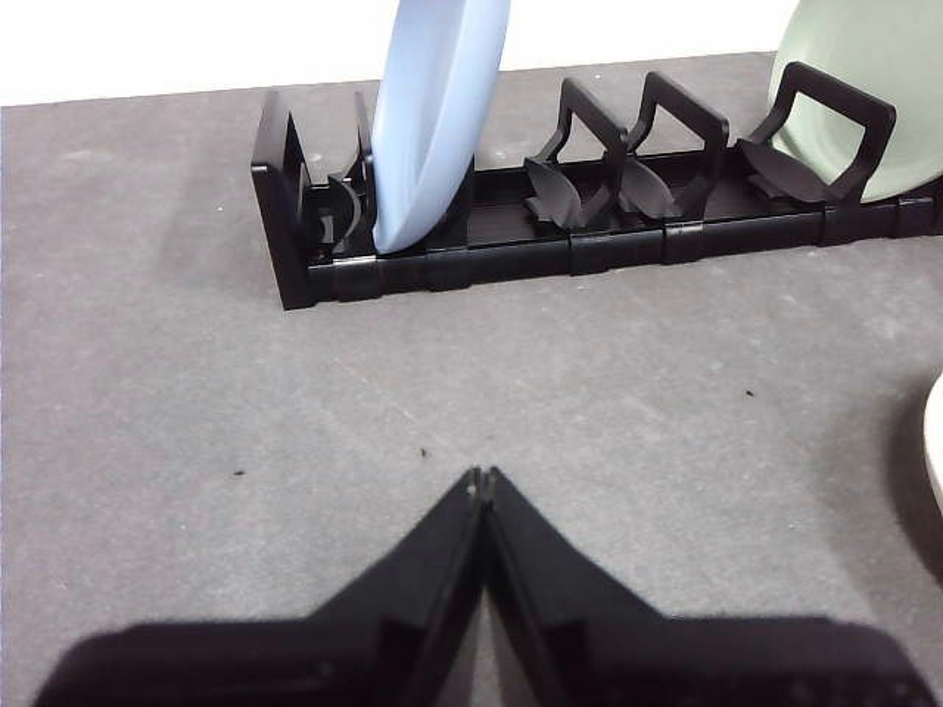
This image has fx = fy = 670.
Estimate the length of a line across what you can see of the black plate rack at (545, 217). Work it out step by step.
Actual size: about 33.9 cm
Edges: (260, 203), (892, 129)
Apparent size = sqrt((892 - 260)^2 + (203 - 129)^2) = 636 px
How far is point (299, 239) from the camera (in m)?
0.34
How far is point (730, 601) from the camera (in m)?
0.22
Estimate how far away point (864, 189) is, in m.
0.40
